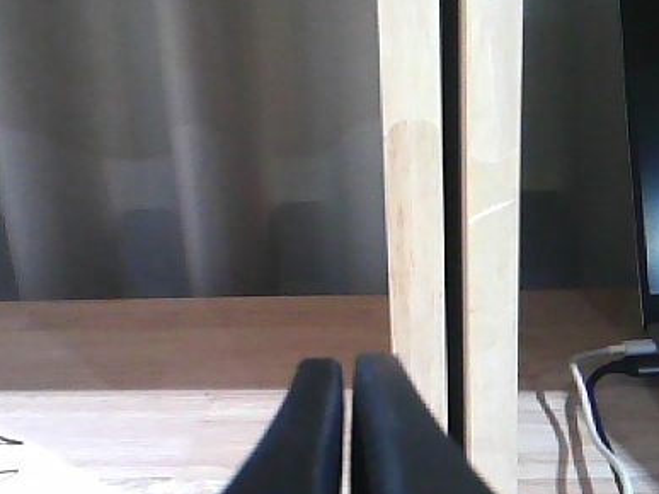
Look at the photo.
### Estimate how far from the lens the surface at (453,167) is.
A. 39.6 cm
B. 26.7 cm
B

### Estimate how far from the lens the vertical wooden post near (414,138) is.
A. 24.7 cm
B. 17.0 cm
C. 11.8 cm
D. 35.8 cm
A

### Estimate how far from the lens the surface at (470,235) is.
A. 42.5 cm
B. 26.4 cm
B

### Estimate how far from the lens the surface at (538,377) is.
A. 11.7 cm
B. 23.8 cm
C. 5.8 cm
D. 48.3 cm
D

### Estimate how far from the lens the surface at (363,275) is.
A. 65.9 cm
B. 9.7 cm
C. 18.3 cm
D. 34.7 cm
A

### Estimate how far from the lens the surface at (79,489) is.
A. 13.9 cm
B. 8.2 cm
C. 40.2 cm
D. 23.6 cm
C

